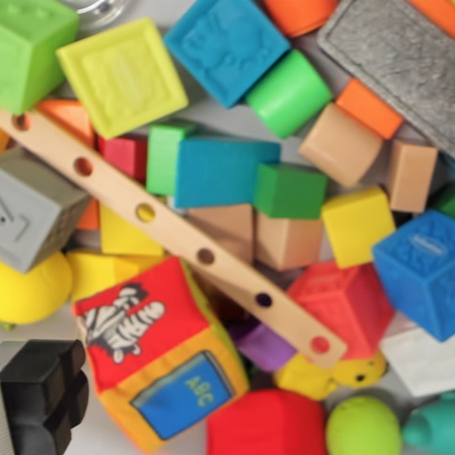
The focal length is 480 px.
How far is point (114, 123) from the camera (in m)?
0.294
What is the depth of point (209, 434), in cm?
37.9
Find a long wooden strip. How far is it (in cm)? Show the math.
Pixel: (45, 139)
Edges: (162, 245), (182, 218)
Apparent size = √((182 - 162)² + (245 - 218)²) = 34 px
True size ≈ 2.4 cm
Distance = focal length · true size / apparent size = 480 · 2.4 / 34 = 33.9 cm
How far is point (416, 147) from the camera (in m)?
0.317
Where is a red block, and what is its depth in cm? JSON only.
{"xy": [346, 299], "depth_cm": 32.0}
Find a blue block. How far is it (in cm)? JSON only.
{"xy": [435, 265], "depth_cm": 29.5}
